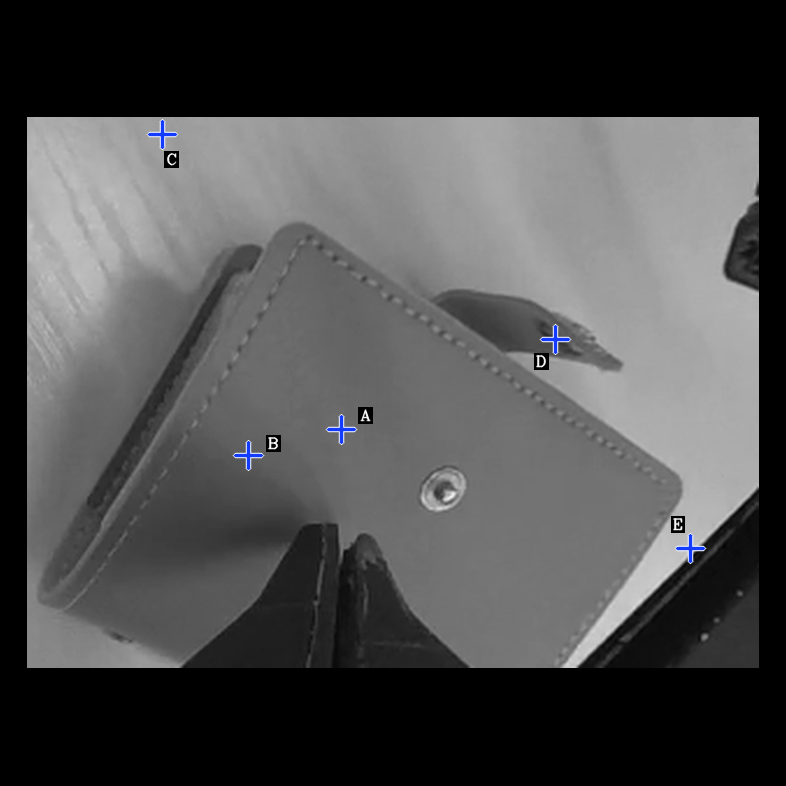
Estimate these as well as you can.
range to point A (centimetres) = 15
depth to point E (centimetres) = 25
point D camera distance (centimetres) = 17
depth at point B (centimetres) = 15
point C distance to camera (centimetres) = 16
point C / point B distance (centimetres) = 6
